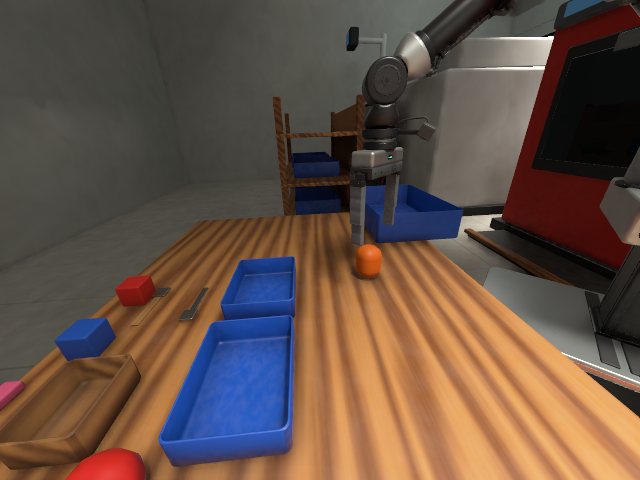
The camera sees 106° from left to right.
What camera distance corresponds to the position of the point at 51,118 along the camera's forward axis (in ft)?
9.131

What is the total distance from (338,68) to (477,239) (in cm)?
499.1

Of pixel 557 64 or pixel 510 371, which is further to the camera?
pixel 557 64

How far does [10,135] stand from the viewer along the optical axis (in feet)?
7.798

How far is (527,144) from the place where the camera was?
7.606ft

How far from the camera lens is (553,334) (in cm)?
58.8

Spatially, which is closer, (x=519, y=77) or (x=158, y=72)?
(x=519, y=77)

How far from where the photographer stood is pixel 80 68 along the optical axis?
10.504 ft

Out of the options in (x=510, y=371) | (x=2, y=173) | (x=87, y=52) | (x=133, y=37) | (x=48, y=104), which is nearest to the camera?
(x=510, y=371)

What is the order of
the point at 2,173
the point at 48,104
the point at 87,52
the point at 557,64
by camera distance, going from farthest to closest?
the point at 87,52, the point at 48,104, the point at 2,173, the point at 557,64

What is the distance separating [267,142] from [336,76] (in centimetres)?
216.0

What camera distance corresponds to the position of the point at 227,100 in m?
5.435

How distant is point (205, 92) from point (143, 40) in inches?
48.83

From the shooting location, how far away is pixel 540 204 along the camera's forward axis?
7.313 ft

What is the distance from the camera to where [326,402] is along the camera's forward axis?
0.330m

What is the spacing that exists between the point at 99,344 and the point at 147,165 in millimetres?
5199

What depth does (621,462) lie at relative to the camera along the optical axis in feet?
0.859

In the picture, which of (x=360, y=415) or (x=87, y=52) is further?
(x=87, y=52)

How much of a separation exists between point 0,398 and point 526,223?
128.11 inches

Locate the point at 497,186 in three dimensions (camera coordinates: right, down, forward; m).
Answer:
(2.288, -0.690, 3.087)

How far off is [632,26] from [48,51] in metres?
5.407

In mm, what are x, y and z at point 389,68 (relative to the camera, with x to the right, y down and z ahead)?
(111, -274, 383)

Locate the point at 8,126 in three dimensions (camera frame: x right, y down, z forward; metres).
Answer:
(-3.076, -1.121, 2.365)
